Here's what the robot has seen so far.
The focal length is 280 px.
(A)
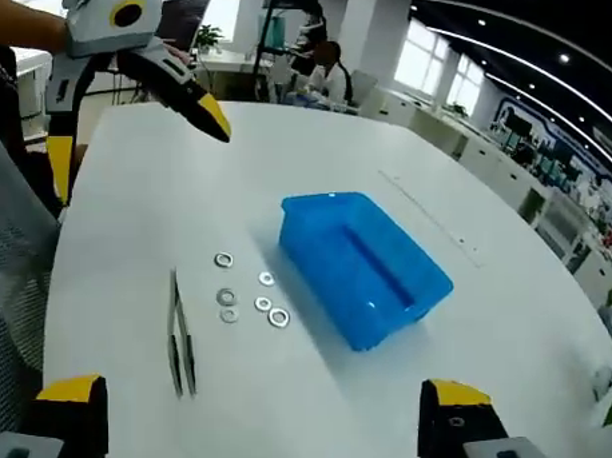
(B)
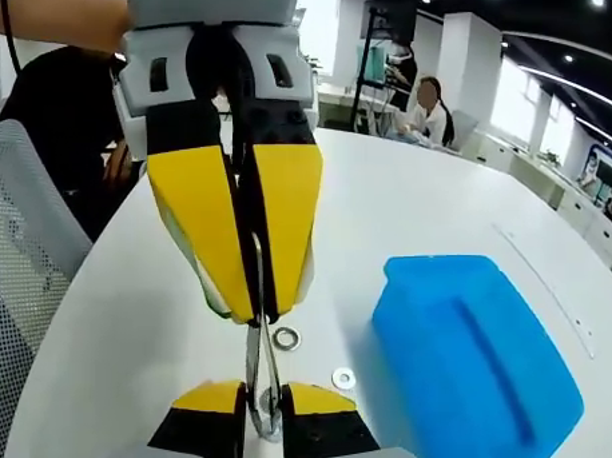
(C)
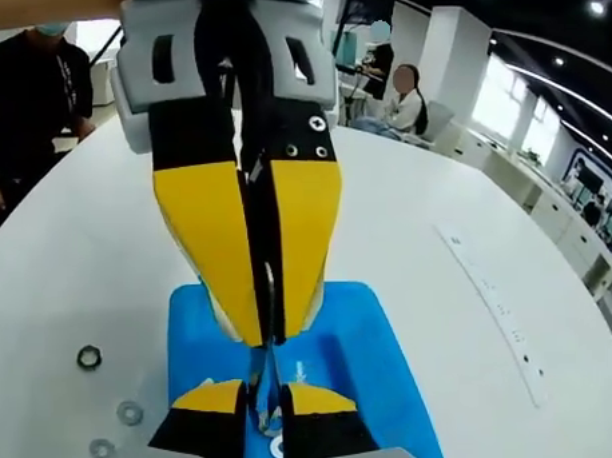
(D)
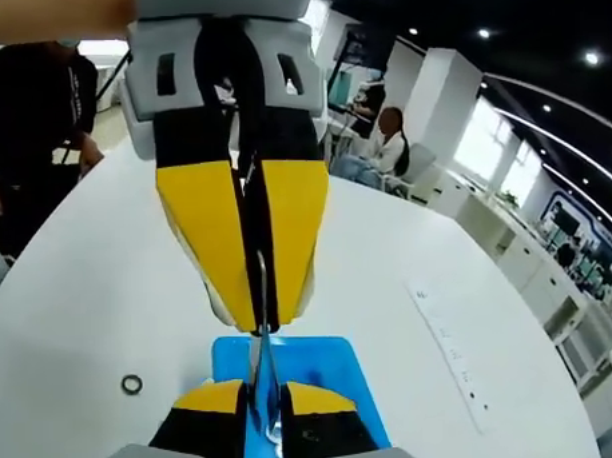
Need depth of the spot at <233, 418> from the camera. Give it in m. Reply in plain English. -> About 0.067 meters from the camera.
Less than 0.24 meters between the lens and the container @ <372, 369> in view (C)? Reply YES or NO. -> YES.
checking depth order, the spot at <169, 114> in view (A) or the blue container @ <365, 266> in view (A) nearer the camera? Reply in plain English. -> The blue container @ <365, 266> in view (A) is the nearer one.
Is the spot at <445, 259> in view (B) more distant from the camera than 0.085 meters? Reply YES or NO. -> YES.
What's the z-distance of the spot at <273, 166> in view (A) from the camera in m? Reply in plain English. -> Its depth is about 0.476 meters.
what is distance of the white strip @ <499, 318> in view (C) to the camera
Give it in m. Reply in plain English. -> The depth is 0.271 meters.
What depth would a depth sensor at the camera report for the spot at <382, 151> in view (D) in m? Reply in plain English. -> It's about 2.237 meters away.
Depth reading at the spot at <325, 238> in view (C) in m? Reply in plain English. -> 0.074 meters, roughly.
